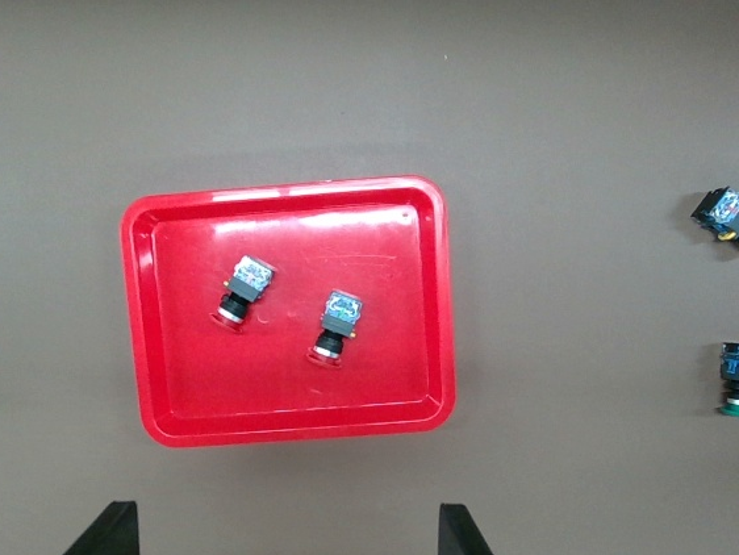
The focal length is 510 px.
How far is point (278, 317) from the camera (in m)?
0.550
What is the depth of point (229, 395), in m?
0.560
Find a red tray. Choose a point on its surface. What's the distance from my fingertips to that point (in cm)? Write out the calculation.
Where the fingertips would meet: at (290, 514), depth ≈ 16.4 cm
Red tray: at (363, 237), depth ≈ 54.1 cm
Forward = object depth − fingertip depth = 54.1 − 16.4 = 37.7 cm
Right of the fingertips ≈ 5.4 cm
Down from the fingertips ≈ -15.1 cm
Total distance = √(forward² + right² + down²) = √(37.7² + 5.4² + (-15.1)²) = 41.0 cm
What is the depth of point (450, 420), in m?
0.563
